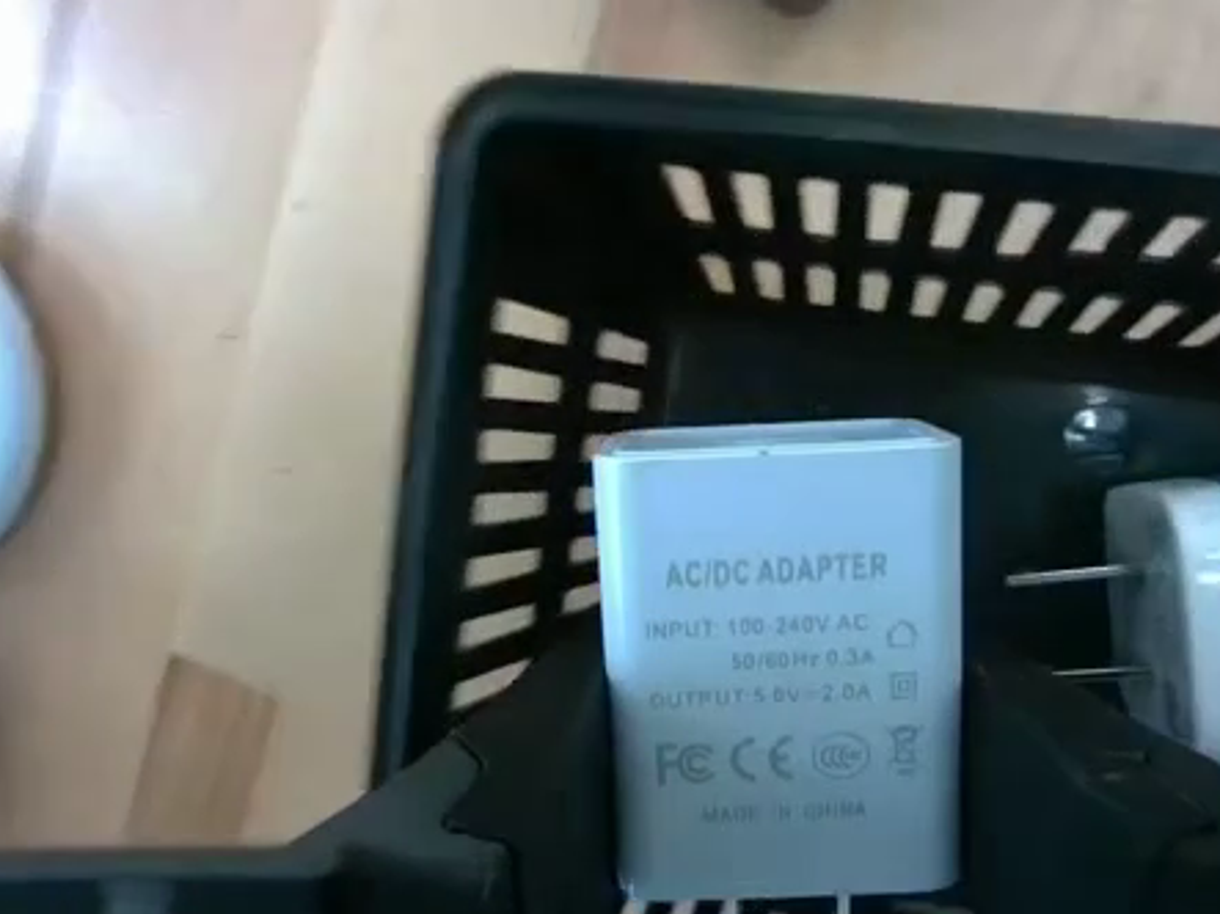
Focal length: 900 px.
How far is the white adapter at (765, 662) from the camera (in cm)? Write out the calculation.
Actual size: about 3.5 cm
Edge pixels: (607, 662), (959, 662)
Size in the image = 959 - 607 = 352 px
Distance from the camera = focal length * actual size / size in the image = 900 * 3.5 / 352 = 8.9 cm
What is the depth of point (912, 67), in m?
0.13
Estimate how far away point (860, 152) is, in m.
0.08
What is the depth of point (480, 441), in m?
0.09
